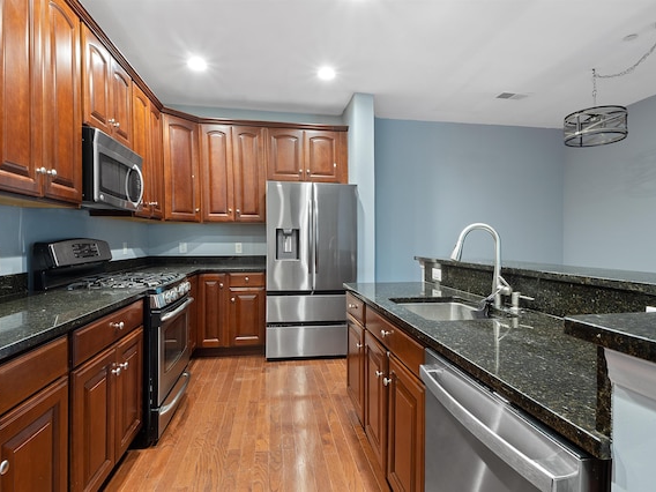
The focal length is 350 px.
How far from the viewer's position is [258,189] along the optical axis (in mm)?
3738

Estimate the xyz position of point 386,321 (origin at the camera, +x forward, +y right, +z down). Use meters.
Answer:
(1.55, 0.26, 0.34)

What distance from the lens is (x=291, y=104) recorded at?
12.6 ft

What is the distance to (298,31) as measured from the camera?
2.53m

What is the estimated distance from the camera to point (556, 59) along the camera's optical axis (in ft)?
9.60

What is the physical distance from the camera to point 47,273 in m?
2.03

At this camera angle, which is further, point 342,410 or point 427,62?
point 427,62

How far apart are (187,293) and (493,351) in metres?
2.36

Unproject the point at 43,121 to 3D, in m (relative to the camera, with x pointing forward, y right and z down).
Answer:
(1.62, -1.31, -0.57)

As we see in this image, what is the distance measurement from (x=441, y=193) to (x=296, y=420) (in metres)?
3.32

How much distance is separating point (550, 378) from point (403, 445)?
0.78m

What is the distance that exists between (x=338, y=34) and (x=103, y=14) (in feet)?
5.22

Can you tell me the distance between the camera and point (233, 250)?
4.07m

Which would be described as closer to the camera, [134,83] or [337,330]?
[134,83]

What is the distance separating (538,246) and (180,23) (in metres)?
4.81

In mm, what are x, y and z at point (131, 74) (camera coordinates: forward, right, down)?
(2657, -1491, -1301)

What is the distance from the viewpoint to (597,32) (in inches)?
101

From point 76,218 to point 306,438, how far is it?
216 cm

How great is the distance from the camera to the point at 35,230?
2036 millimetres

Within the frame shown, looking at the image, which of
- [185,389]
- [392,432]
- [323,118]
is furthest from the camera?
[323,118]

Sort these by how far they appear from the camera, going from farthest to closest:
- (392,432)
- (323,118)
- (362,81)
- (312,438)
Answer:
(323,118), (362,81), (312,438), (392,432)

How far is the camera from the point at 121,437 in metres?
1.75

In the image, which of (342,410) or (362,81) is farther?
(362,81)
